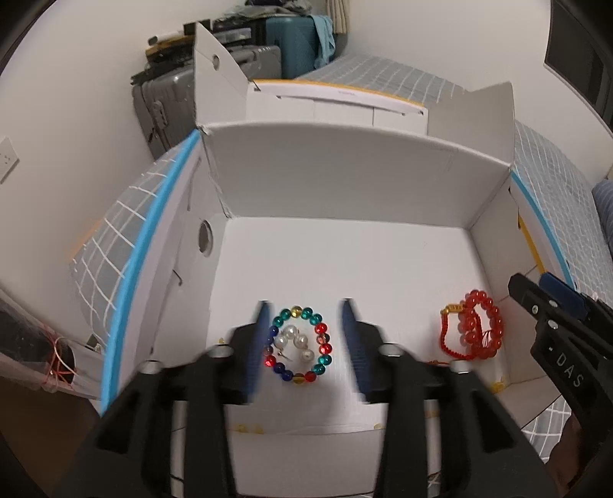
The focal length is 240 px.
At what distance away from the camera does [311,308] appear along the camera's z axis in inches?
8.01

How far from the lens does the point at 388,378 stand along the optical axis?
67 millimetres

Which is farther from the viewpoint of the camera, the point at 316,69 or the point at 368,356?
the point at 316,69

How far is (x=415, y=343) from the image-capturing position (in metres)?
0.192

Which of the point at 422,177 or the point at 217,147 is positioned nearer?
the point at 217,147

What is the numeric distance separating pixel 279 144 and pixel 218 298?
15.0 centimetres

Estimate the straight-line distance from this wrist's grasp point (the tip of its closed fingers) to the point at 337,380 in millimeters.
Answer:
91

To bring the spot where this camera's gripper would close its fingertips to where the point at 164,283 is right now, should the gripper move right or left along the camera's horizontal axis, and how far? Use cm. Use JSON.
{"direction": "left", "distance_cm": 8.5}

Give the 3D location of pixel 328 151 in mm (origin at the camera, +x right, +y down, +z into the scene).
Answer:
(21, -87, 190)

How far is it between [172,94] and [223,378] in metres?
0.582

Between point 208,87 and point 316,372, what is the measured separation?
10.84 inches

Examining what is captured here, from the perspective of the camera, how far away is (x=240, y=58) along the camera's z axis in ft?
1.574

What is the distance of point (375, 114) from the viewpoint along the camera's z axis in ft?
1.176

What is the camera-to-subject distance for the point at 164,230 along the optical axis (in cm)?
12.3

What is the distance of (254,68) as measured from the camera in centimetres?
52.9

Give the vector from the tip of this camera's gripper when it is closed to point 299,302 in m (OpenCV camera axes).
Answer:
(-0.005, 0.012, 0.082)

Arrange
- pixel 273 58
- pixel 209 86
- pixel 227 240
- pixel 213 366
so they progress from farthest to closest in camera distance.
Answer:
pixel 273 58
pixel 227 240
pixel 209 86
pixel 213 366

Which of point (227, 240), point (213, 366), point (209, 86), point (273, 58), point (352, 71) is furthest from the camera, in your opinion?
point (352, 71)

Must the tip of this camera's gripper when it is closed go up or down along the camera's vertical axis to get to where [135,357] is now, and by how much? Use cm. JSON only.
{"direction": "down", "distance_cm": 2.0}

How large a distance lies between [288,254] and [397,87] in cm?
81.4

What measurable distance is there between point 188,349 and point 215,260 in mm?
97

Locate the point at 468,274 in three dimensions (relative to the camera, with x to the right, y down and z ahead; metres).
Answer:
(0.198, 0.027, 0.234)

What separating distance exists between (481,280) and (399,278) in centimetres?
12.0

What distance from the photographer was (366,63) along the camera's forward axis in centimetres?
75.0

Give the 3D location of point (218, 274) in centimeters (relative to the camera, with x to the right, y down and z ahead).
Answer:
(-8.6, 2.3, 22.4)

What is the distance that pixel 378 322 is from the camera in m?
0.204

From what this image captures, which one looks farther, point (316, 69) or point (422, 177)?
point (316, 69)
